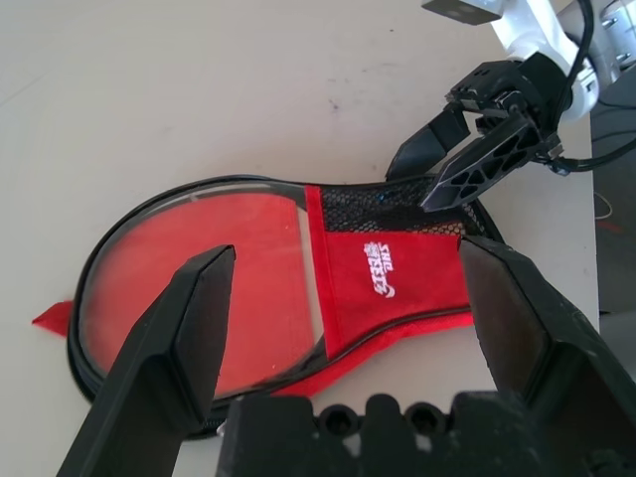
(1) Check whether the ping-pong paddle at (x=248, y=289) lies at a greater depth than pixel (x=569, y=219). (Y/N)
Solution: N
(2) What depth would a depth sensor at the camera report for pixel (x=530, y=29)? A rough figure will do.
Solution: 26cm.
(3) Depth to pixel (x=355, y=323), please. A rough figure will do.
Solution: About 25cm from the camera.
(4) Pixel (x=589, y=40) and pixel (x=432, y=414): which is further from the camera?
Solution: I'd go with pixel (x=589, y=40).
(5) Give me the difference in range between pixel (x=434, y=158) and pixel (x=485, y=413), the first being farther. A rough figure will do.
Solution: Pixel (x=434, y=158) is 26cm farther back.
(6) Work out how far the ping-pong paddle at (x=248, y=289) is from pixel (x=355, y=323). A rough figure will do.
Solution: roughly 8cm
